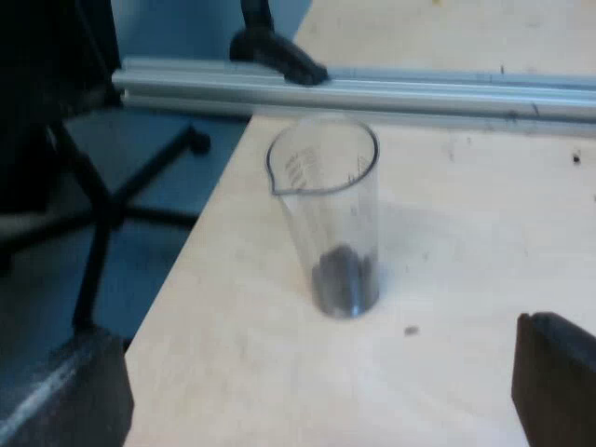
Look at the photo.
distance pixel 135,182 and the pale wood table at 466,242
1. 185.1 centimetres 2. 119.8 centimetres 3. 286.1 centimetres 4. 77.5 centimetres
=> 2. 119.8 centimetres
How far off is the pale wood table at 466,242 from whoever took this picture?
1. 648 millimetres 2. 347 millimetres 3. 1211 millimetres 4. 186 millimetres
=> 2. 347 millimetres
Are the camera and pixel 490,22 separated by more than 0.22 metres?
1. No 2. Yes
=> 2. Yes
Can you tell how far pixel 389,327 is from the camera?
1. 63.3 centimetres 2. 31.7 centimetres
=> 2. 31.7 centimetres
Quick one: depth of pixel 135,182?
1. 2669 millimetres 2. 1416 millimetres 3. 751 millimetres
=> 2. 1416 millimetres
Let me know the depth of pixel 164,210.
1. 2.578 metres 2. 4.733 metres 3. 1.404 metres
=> 3. 1.404 metres
